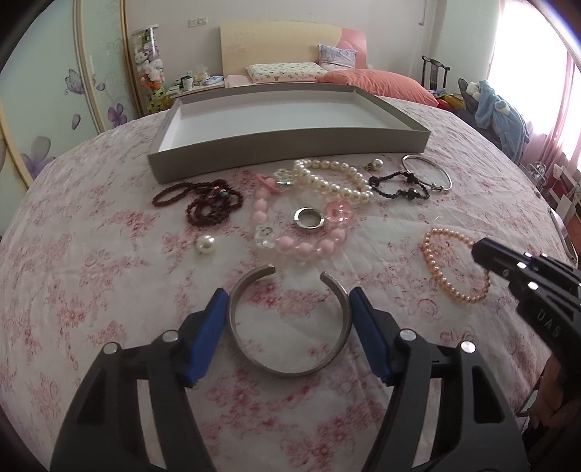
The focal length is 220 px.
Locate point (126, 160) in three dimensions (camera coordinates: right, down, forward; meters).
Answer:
(-0.213, -0.101, 0.222)

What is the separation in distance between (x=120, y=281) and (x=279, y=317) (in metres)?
0.12

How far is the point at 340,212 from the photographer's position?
0.15 metres

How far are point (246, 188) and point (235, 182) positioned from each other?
14 millimetres

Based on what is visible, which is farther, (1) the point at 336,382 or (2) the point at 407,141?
(2) the point at 407,141

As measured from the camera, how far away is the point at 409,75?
6.633 ft

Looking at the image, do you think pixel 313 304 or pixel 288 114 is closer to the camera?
pixel 313 304

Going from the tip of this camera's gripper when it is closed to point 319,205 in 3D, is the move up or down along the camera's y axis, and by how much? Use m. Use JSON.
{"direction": "up", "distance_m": 0.059}

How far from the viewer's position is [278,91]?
0.32 m

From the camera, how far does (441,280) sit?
132 millimetres

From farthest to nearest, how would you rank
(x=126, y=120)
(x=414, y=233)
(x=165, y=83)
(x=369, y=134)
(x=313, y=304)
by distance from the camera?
(x=165, y=83)
(x=126, y=120)
(x=369, y=134)
(x=414, y=233)
(x=313, y=304)

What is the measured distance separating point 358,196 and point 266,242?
7.7cm

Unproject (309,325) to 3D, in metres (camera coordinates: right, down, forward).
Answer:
(0.011, 0.048, 0.115)

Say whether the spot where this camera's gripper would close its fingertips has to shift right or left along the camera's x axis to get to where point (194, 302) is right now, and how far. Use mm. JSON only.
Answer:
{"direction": "left", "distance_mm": 56}

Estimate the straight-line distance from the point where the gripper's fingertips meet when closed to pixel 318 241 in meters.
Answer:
0.04

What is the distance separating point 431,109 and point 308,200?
1.828 feet

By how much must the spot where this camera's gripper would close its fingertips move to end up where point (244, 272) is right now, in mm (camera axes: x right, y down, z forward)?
(-27, -13, 4)

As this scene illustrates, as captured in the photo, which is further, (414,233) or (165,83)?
(165,83)

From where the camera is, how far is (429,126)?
333 mm

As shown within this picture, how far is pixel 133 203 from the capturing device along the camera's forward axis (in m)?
0.17

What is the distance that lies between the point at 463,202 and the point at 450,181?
0.03 metres

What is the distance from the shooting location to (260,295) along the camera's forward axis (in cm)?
12.6

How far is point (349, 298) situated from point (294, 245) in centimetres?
4.7

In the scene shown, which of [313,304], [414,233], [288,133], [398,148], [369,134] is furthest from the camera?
[398,148]

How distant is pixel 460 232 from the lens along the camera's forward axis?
0.532 ft

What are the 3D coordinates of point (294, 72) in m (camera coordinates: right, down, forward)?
(0.039, -1.297, 1.415)

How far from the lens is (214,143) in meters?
0.17
